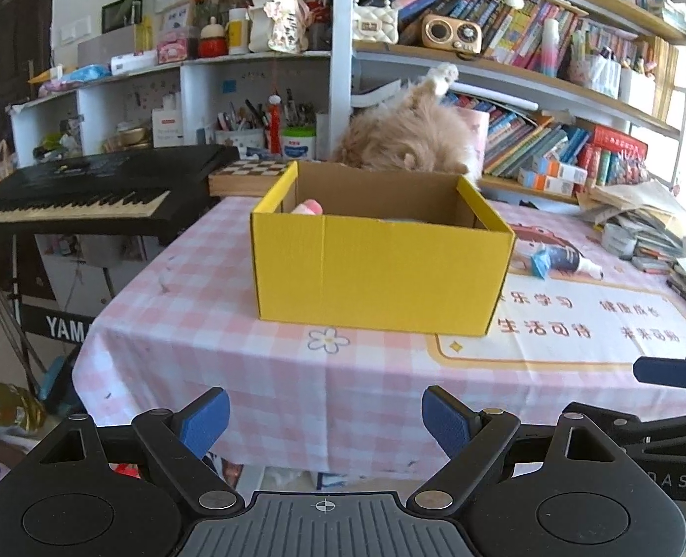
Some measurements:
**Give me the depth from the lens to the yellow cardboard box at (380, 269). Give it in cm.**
about 32.7 cm

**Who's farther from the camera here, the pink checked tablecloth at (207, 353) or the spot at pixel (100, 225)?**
the spot at pixel (100, 225)

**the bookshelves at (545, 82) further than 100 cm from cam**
no

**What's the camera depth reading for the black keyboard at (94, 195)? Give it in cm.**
about 68.1 cm

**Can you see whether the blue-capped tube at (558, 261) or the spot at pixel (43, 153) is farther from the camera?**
the spot at pixel (43, 153)

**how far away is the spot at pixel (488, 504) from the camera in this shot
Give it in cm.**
about 5.2 cm

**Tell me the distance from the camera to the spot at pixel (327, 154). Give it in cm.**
about 85.0 cm

